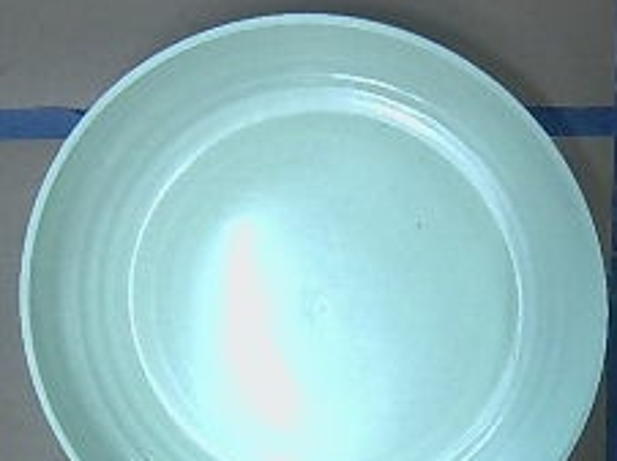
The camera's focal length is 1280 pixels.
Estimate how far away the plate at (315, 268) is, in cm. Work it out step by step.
Real span ~ 19.7 cm
Opposite edges: (20, 304), (604, 304)
Span in pixels = 604 - 20 = 584 px
Distance from the camera = focal length * real span / span in pixels = 1280 * 19.7 / 584 = 43.2 cm
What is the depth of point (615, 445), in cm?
46.9
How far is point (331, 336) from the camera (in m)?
0.452
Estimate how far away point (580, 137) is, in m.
0.440
